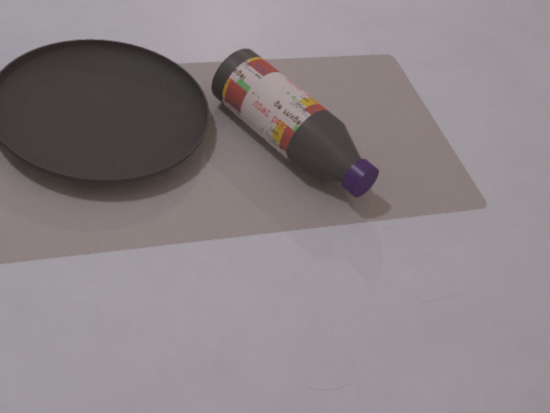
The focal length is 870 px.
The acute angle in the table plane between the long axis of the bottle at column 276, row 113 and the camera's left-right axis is 47 deg.
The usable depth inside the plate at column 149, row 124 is 0.7 in.
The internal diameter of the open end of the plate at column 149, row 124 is 7.1 in.
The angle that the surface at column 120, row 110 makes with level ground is 0 deg.
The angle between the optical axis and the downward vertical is 46 deg.
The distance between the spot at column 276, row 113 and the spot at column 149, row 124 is 4.5 in.
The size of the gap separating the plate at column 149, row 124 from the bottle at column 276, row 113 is 0.3 in.
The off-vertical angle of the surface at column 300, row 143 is 25 deg.
